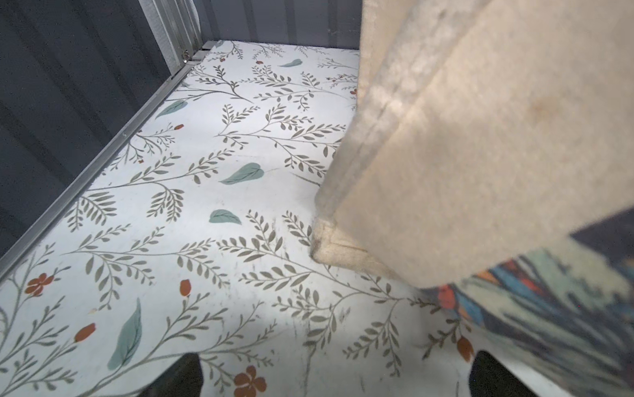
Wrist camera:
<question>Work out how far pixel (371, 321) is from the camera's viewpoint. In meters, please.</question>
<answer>approx. 0.144 meters</answer>
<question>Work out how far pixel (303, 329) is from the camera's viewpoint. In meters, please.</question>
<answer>approx. 0.144 meters</answer>
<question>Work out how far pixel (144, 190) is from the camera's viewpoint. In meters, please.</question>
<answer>approx. 0.211 meters</answer>
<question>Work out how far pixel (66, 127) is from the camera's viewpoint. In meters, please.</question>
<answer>approx. 0.286 meters</answer>
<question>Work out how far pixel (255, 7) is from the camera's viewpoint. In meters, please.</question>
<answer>approx. 0.384 meters</answer>
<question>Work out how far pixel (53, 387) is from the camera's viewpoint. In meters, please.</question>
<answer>approx. 0.135 meters</answer>
